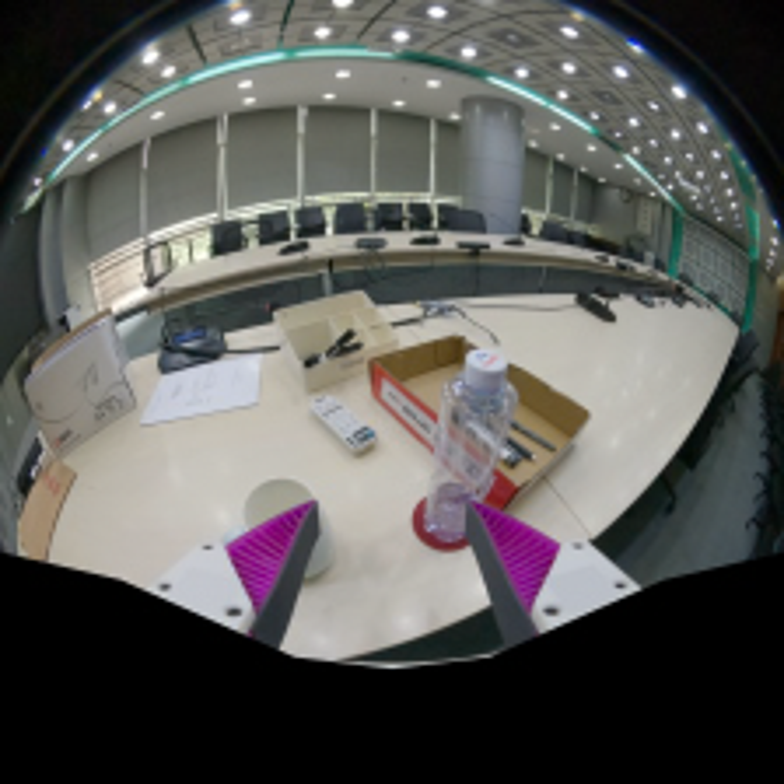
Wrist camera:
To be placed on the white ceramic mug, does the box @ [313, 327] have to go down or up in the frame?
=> down
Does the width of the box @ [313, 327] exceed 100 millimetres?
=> yes
